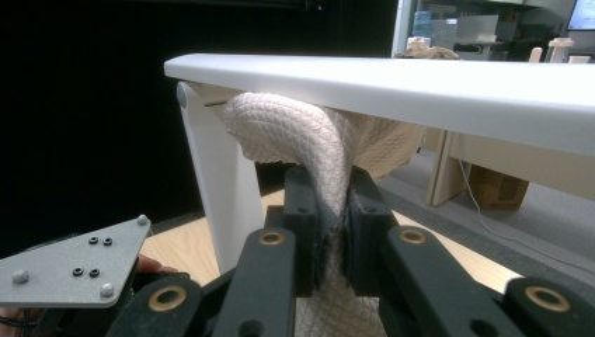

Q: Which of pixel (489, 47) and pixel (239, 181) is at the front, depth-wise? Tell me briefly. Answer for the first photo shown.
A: The nearer one is pixel (239, 181).
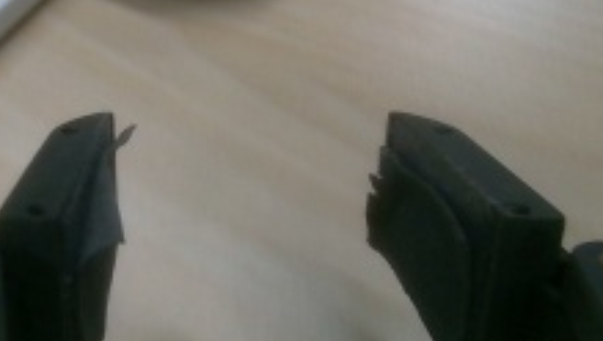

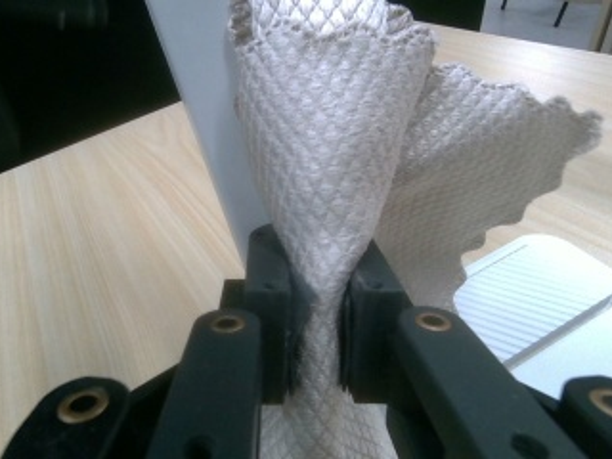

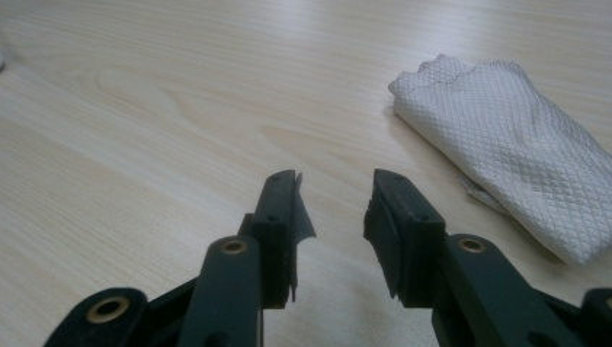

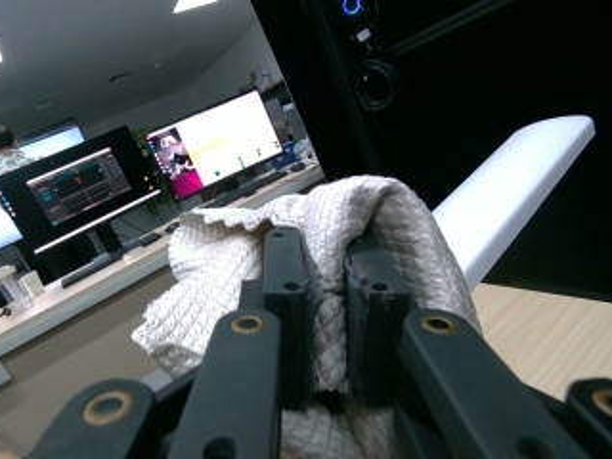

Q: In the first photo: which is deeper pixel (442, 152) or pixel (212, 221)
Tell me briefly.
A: Pixel (442, 152) lies farther out.
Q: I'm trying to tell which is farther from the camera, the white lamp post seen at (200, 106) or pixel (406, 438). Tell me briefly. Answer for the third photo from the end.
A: Looks like the white lamp post seen at (200, 106).
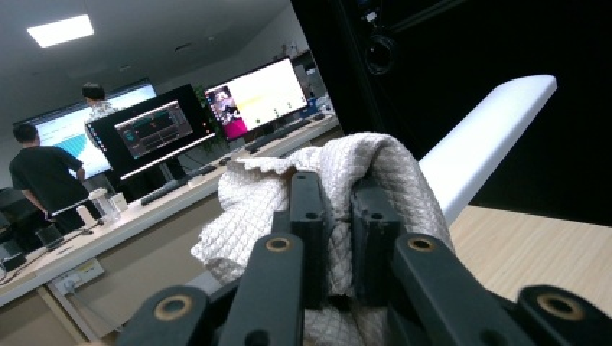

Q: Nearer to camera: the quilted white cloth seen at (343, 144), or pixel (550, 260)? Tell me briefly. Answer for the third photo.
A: That would be the quilted white cloth seen at (343, 144).
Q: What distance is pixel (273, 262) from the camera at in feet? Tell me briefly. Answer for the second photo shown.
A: 0.4 ft.
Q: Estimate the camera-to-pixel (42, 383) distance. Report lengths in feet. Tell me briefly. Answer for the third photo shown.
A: The depth is 0.6 ft.
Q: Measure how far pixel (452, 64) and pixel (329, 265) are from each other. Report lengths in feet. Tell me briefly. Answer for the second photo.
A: 0.2 ft or so.
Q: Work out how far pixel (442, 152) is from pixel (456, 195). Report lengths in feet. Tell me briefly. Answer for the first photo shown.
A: approx 1.3 ft
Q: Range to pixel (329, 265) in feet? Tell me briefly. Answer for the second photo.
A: Pixel (329, 265) sits about 0.4 ft away.
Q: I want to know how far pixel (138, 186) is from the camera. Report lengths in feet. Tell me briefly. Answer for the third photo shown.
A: 1.0 ft from the camera.
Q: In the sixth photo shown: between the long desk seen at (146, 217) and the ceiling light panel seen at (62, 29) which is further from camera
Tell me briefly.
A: the ceiling light panel
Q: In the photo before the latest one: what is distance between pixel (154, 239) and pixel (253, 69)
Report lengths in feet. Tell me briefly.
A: Around 14.1 ft.
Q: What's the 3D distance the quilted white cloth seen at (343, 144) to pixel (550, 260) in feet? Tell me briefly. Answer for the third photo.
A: ~0.5 ft
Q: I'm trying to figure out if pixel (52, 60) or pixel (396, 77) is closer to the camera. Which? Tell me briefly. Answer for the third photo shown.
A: Closer: pixel (396, 77)
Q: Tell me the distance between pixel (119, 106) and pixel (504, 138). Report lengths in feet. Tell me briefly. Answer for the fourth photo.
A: 0.8 ft or so.
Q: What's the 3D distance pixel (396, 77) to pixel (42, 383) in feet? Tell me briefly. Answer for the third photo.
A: Around 0.7 ft.
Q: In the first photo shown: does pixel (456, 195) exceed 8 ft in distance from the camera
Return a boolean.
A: false
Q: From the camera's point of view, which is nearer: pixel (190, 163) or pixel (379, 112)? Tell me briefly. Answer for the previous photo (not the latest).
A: It looks like pixel (379, 112) is nearer.
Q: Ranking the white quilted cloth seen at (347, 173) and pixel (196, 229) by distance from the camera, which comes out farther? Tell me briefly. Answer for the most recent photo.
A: Pixel (196, 229), it's more distant.
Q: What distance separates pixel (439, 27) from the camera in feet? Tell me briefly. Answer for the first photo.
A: Estimated at 13.9 ft.
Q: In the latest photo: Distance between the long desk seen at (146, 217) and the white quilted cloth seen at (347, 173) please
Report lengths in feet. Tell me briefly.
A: Roughly 5.2 ft.
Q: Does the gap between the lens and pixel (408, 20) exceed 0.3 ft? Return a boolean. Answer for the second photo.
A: true
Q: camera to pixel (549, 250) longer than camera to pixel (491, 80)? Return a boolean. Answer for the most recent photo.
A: false
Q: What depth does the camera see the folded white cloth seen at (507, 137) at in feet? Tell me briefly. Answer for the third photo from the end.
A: Roughly 0.5 ft.
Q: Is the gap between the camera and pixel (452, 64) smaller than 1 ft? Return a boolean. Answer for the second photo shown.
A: true
